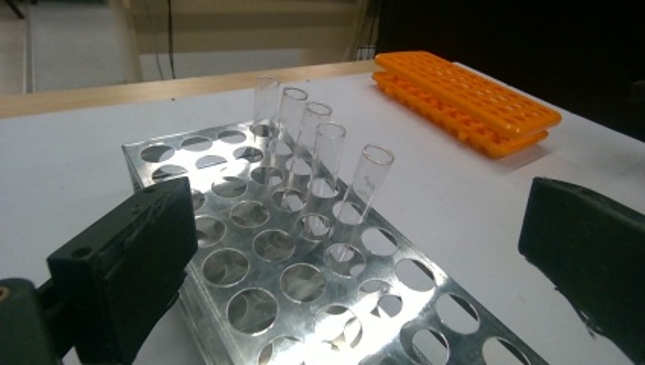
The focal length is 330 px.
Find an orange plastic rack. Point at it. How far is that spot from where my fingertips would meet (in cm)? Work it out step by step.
Where the fingertips would meet: at (351, 188), depth ≈ 11.2 cm
Orange plastic rack: at (496, 119), depth ≈ 38.1 cm
Ahead = object depth - fingertip depth = 38.1 - 11.2 = 26.9 cm
Right of the fingertips ≈ 19.2 cm
Down from the fingertips ≈ -7.5 cm
Distance = √(ahead² + right² + down²) = √(26.9² + 19.2² + (-7.5)²) = 33.9 cm
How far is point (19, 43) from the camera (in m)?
2.085
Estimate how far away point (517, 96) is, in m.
0.453
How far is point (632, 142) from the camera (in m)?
0.511
